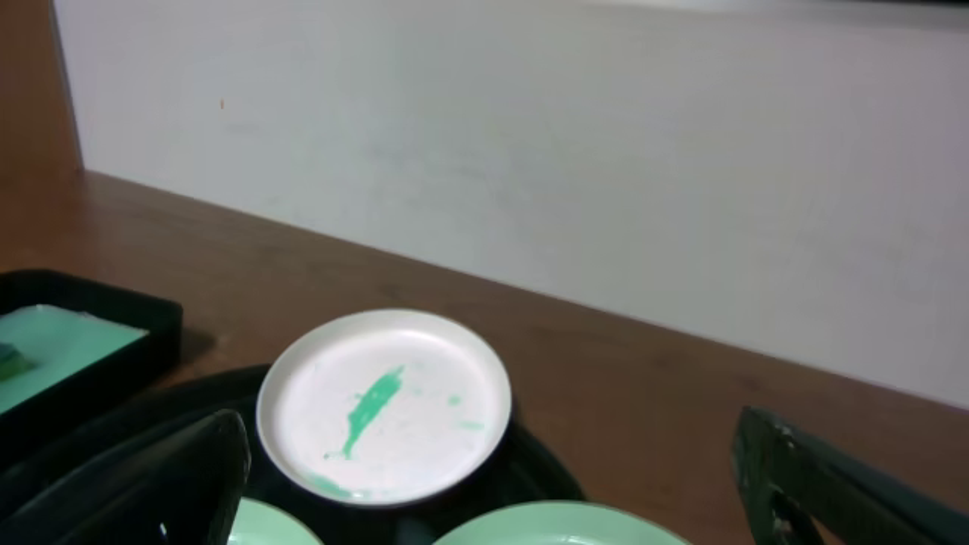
- So if the black tray at (523, 476) were to go to where the plate at (385, 406) is, what's that move in the camera's left/right, up/down and forward/back?
- 10.2 centimeters left, 4.0 centimeters up and 3.2 centimeters forward
- Is the plate at (385, 406) narrow enough for fingers limited to a 14 centimeters opening?
- no
